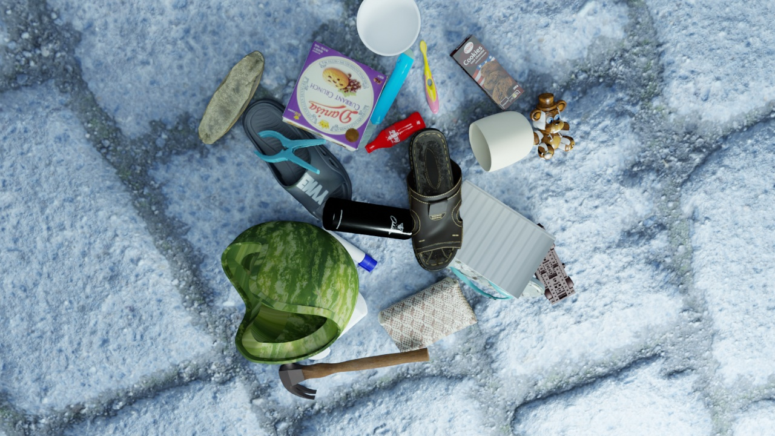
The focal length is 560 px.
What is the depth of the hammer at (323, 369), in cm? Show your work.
Edges: (279, 377), (429, 360)
Real size parallel to the image plane ~ 32.0 cm
Size in the image = sqrt((429 - 279)**2 + (377 - 360)**2) = 151 px
Distance from the camera = focal length * real size / size in the image = 560 * 32.0 / 151 = 118.7 cm
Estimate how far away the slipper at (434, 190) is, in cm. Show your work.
Edges: (433, 128), (436, 270)
Real size parallel to the image plane ~ 26.2 cm
Size in the image = sqrt((436 - 433)**2 + (270 - 128)**2) = 142 px
Distance from the camera = focal length * real size / size in the image = 560 * 26.2 / 142 = 103.3 cm
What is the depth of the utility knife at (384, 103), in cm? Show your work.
Edges: (411, 49), (362, 145)
Real size parallel to the image plane ~ 19.8 cm
Size in the image = sqrt((411 - 362)**2 + (145 - 49)**2) = 108 px
Distance from the camera = focal length * real size / size in the image = 560 * 19.8 / 108 = 102.7 cm
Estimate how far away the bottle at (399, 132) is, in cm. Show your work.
Edges: (365, 149), (422, 118)
Real size parallel to the image plane ~ 12.1 cm
Size in the image = sqrt((422 - 365)**2 + (149 - 118)**2) = 65 px
Distance from the camera = focal length * real size / size in the image = 560 * 12.1 / 65 = 104.2 cm
